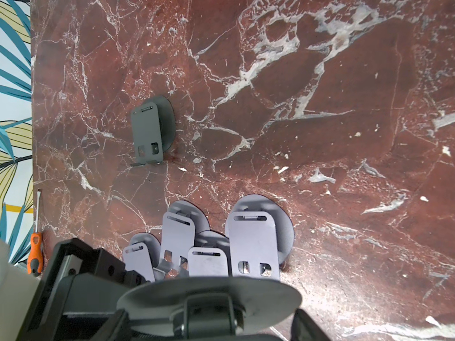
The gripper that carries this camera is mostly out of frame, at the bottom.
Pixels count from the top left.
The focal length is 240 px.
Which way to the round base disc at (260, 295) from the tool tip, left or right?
Right
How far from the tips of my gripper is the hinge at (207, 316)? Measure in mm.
About 9 mm
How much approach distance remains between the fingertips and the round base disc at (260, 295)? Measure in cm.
About 0.6 cm
